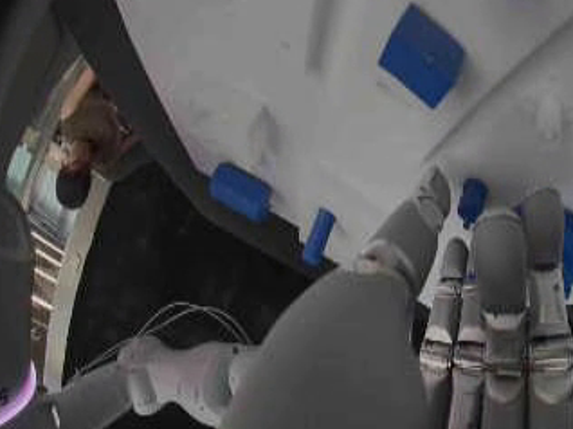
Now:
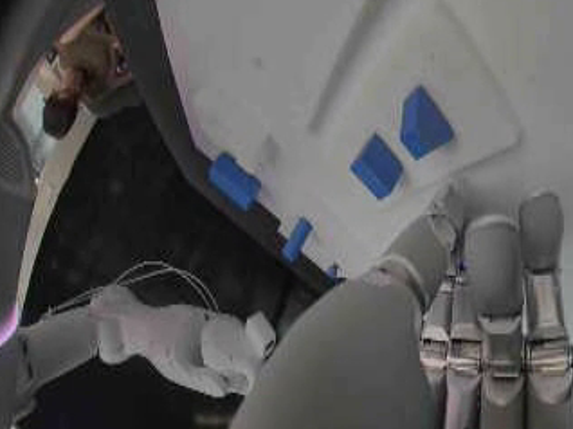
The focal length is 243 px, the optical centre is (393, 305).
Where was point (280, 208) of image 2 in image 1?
[295, 209]
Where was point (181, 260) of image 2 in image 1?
[213, 300]
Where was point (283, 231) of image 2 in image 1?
[302, 236]
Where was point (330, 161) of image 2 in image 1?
[344, 105]
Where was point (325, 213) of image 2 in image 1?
[347, 193]
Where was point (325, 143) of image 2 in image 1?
[333, 81]
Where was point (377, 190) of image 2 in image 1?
[425, 89]
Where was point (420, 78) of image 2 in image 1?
out of view
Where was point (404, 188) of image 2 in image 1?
[460, 99]
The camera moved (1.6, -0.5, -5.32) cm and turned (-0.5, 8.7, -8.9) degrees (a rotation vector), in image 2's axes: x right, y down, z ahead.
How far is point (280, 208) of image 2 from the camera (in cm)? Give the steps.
In image 1: (295, 209)
Lens distortion: too large to triangulate
Depth: about 27.7 cm
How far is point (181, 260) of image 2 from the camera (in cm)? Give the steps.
In image 1: (213, 300)
Lens distortion: too large to triangulate
Depth: about 77.7 cm
